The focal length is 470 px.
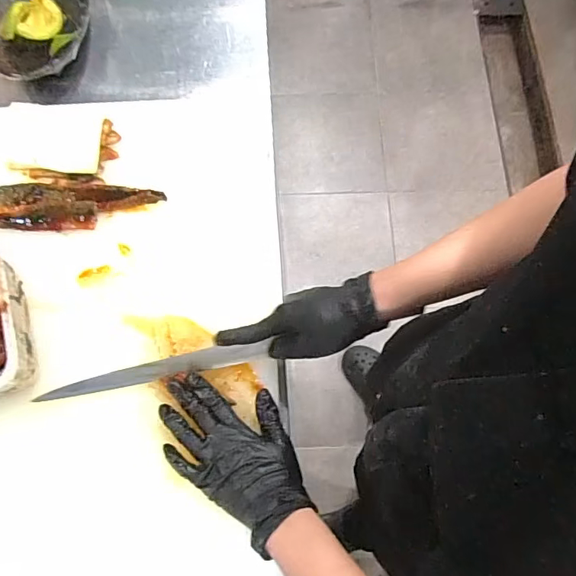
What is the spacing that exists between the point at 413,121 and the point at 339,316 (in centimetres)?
147.4

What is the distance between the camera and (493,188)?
1.618 meters

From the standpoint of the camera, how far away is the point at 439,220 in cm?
158.9

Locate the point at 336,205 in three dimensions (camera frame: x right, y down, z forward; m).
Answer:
(0.160, -0.272, 1.589)

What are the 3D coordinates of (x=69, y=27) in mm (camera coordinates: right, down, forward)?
(-307, -365, 683)

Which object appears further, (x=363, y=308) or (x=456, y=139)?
(x=456, y=139)

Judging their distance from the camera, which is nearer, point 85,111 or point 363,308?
point 363,308

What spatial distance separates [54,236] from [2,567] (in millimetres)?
361

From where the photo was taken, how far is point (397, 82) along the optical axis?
1.797 m

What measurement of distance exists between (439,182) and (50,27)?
1283mm

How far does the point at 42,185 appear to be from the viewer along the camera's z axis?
586 mm

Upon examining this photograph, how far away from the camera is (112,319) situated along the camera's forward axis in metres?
0.541

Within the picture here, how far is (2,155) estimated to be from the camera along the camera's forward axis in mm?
607

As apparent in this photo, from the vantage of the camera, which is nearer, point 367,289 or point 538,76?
point 367,289

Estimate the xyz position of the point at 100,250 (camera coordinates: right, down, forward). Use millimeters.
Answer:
(-224, -44, 568)

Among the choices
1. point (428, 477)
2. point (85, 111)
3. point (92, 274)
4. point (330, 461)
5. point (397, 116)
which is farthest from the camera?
point (397, 116)

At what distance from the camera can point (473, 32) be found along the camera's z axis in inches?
74.23

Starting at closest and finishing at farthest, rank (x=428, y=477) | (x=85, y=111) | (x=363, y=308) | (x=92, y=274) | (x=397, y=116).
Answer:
(x=428, y=477)
(x=363, y=308)
(x=92, y=274)
(x=85, y=111)
(x=397, y=116)

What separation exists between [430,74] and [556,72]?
47.7cm

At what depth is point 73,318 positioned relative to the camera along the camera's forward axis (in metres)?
0.535

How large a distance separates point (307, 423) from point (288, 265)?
49.2cm

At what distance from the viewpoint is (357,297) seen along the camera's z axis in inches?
17.54

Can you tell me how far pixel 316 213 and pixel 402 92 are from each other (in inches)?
23.95
